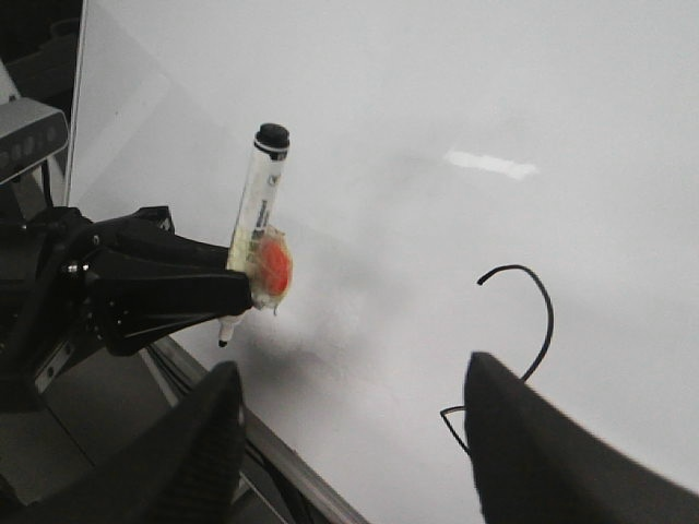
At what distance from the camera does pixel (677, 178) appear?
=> Maybe 220 millimeters.
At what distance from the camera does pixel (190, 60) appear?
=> Maybe 517 millimeters.
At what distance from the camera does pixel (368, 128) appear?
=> Maybe 347 millimeters.
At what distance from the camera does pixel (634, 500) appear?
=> Maybe 64 millimeters.
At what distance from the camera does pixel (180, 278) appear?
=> Maybe 257 millimeters.
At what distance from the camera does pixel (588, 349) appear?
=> Maybe 248 millimeters.
